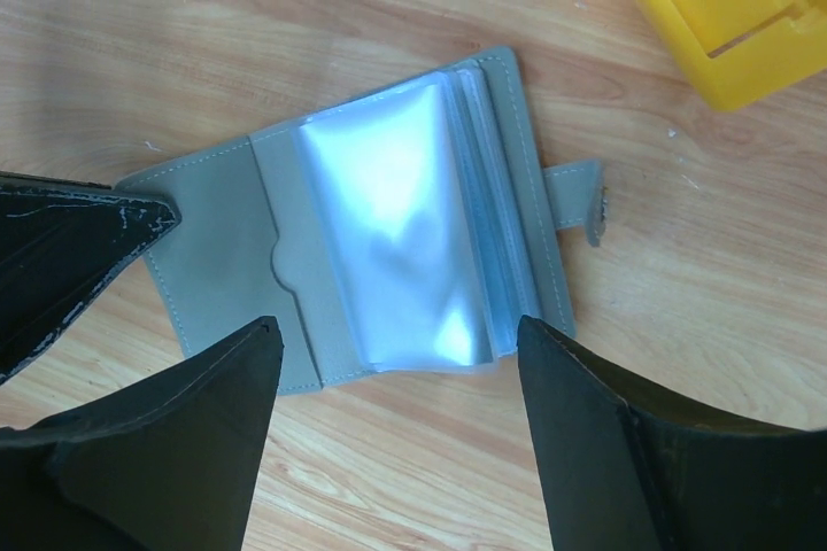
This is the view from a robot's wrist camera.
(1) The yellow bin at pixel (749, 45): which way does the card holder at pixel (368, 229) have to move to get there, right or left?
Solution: Right.
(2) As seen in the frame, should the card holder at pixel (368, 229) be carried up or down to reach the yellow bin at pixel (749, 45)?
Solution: Up.
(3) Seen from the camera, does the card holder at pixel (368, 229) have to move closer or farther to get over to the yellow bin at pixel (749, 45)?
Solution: Closer.
